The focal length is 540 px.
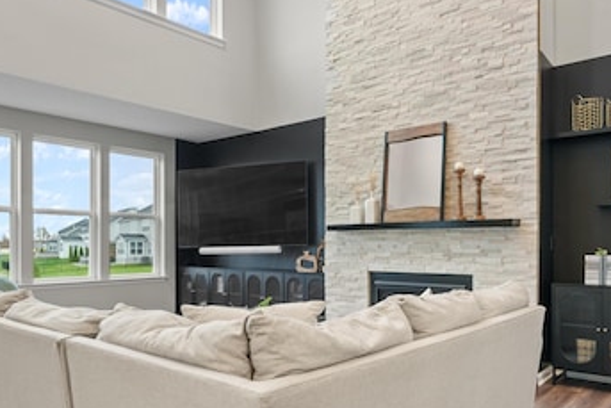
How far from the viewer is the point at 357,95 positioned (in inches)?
222

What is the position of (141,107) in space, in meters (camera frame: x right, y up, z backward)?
(-1.80, 1.04, -5.85)

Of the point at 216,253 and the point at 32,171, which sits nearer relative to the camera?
the point at 32,171

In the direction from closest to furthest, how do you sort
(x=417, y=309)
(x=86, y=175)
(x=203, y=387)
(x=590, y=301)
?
1. (x=203, y=387)
2. (x=417, y=309)
3. (x=590, y=301)
4. (x=86, y=175)

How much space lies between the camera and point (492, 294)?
2897 mm

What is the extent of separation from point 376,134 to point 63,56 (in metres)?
3.10

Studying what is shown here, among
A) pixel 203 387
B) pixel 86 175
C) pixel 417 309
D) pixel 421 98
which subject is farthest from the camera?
pixel 86 175

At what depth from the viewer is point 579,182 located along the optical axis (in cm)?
478

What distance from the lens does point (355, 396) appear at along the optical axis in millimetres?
1588

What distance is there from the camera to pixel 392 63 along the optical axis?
5.41 metres

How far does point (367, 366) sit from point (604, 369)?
3.42m

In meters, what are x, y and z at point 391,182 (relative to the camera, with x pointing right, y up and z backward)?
(0.78, 0.18, -5.28)

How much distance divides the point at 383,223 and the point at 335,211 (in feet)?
2.33

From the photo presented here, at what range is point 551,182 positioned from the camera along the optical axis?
4.84 meters

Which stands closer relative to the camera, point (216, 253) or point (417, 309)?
point (417, 309)

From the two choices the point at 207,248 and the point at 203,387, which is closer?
the point at 203,387

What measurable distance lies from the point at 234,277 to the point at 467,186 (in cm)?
340

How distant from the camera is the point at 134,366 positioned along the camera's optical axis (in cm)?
158

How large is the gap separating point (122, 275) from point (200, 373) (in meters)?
5.97

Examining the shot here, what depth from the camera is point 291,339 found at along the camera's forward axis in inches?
58.1

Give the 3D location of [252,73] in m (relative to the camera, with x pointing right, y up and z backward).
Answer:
(-0.73, 1.69, -7.27)

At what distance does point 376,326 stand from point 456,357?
19.9 inches

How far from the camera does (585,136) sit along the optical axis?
472 cm
